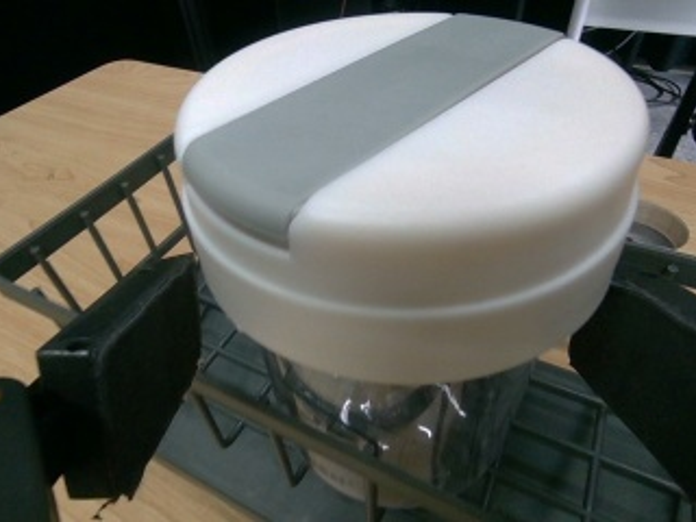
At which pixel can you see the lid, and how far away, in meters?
[409, 164], 0.065 meters

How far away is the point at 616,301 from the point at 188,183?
0.073 metres

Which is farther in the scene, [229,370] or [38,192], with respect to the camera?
[38,192]

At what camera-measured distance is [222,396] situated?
105mm

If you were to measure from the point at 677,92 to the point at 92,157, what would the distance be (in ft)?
5.984

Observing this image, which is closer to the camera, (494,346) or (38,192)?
(494,346)

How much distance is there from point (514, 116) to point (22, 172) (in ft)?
1.370

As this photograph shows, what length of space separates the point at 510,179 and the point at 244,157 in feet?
0.121

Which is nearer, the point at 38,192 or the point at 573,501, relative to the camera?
the point at 573,501

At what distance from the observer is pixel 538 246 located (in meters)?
0.061

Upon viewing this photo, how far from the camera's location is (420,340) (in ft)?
0.213

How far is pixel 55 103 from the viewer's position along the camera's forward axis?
1.514ft

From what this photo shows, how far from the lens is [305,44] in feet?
0.318

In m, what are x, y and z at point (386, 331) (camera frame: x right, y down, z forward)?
(0.005, 0.010, 0.066)

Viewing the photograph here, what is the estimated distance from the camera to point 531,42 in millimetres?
91

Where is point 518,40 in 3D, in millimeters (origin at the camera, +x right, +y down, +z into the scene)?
(33, -43, 92)

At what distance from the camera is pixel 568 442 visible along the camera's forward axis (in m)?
0.164

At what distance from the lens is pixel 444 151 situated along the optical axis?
67 mm
